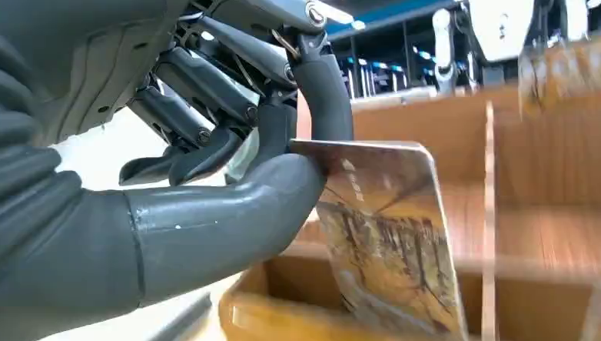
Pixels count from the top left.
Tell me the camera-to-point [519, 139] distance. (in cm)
around 18.6 centimetres
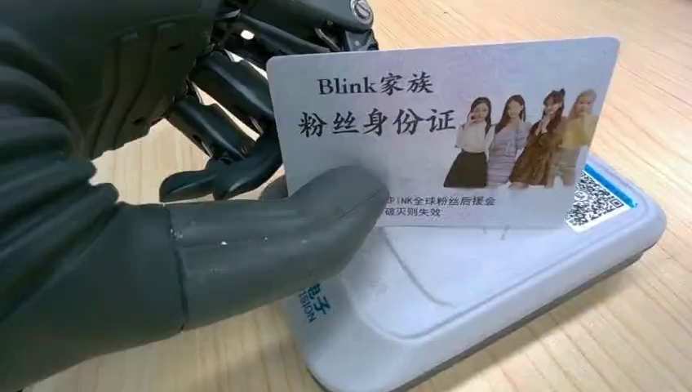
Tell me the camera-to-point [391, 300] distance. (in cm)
around 9.8 centimetres
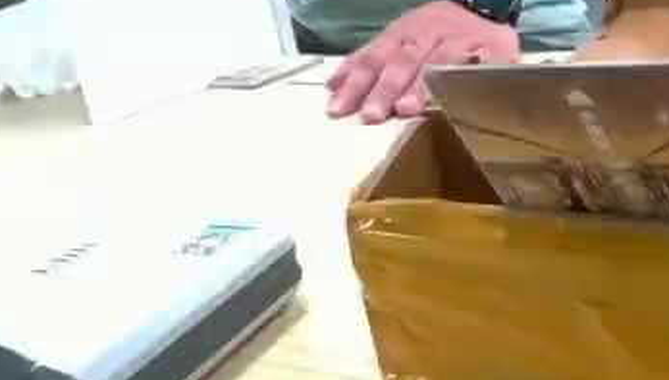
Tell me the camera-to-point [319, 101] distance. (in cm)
around 59.3 centimetres
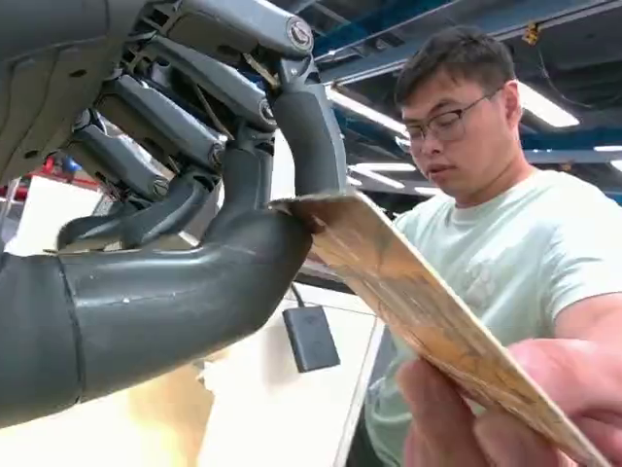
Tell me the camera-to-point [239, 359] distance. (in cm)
around 48.1 centimetres
